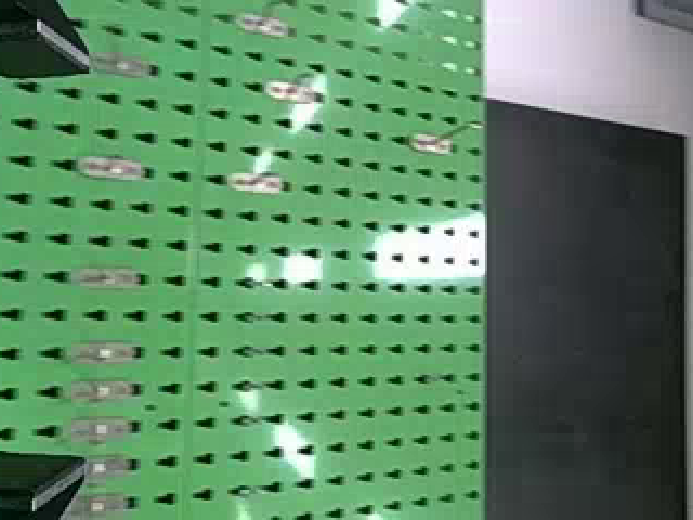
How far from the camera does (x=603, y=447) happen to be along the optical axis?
1.00 metres

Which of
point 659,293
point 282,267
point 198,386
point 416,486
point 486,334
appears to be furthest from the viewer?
point 659,293

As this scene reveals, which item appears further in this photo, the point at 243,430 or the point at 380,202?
the point at 380,202

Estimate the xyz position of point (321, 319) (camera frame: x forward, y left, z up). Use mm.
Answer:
(719, 39, -92)

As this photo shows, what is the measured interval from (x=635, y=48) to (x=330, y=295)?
3.397 ft

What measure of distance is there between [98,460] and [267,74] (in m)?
0.60

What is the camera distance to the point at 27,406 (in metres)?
0.56

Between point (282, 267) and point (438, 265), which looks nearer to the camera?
point (282, 267)

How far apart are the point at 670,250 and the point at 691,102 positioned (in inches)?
16.94

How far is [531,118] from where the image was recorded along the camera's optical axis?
971 mm

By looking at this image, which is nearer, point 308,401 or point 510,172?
point 308,401

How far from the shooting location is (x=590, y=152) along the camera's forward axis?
1.02 metres

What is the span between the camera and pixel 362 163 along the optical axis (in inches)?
30.04

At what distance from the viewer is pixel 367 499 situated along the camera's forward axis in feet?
2.38

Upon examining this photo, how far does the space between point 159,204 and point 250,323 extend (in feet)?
0.70

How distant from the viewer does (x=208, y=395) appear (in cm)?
64.8

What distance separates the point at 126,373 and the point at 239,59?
483 millimetres

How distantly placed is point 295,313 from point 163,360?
0.653 ft

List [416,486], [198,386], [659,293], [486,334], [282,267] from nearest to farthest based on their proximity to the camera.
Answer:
1. [198,386]
2. [282,267]
3. [416,486]
4. [486,334]
5. [659,293]

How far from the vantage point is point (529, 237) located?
953 mm

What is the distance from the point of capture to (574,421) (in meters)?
0.98

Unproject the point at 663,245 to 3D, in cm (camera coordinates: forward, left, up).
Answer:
(109.5, -71.9, 3.2)

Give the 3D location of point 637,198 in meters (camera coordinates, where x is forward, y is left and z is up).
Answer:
(1.071, -0.646, 0.137)
